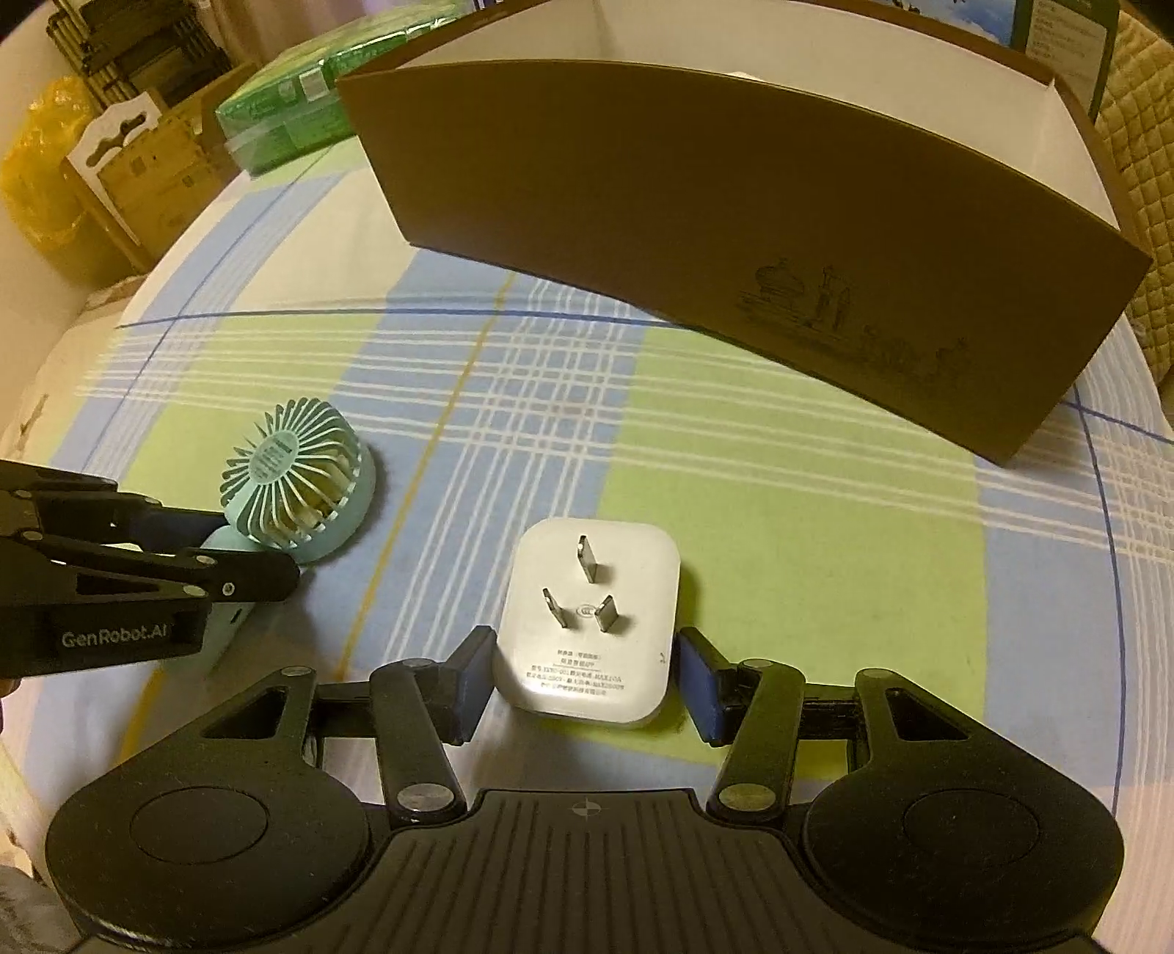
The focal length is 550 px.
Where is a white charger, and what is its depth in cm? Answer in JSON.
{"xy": [585, 634], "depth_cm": 13.1}
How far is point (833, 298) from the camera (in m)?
0.171
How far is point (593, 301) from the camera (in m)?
0.246
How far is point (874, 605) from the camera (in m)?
0.164
